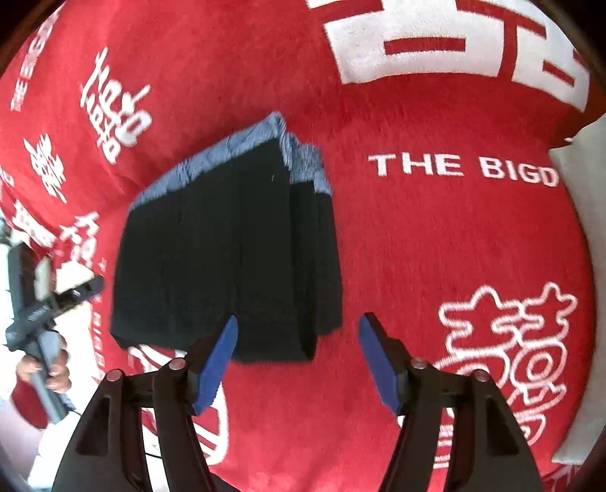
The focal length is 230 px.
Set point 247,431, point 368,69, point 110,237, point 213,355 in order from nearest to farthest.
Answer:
1. point 213,355
2. point 368,69
3. point 247,431
4. point 110,237

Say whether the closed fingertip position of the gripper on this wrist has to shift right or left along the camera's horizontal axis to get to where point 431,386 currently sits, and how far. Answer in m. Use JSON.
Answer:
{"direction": "right", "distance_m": 0.043}

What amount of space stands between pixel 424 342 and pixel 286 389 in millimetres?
125

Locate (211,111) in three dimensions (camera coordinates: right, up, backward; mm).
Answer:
(-88, 152, -193)

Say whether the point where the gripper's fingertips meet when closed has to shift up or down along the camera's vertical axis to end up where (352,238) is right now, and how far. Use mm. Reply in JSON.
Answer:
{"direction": "up", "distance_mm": 53}

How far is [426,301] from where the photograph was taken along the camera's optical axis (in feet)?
0.527

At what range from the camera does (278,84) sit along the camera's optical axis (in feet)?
0.546

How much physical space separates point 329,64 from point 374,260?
0.565ft

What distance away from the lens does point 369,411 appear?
0.508ft

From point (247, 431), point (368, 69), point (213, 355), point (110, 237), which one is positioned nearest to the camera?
point (213, 355)

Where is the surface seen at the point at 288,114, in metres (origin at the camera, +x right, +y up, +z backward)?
(-0.009, 0.147, -0.205)

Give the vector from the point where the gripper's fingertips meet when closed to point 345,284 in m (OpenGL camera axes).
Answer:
(0.039, 0.015, -0.061)

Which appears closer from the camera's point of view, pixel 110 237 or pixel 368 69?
pixel 368 69

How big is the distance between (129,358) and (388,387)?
1.447 ft

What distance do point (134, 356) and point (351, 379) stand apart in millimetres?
362

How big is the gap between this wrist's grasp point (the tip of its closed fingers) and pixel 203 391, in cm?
7.2

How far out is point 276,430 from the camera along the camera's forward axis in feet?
0.588

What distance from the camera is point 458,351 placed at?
14.0cm

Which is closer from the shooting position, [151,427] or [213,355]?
[213,355]

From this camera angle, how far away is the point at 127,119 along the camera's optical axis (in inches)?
7.21

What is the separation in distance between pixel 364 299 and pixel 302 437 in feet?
0.464

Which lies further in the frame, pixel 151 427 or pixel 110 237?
pixel 110 237

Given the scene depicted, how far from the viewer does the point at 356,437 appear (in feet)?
0.499

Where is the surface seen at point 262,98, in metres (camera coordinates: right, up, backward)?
(-0.033, 0.153, -0.183)

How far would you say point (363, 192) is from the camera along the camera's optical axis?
20.2cm

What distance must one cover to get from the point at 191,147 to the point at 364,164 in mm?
208

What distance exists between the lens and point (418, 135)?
7.45 inches
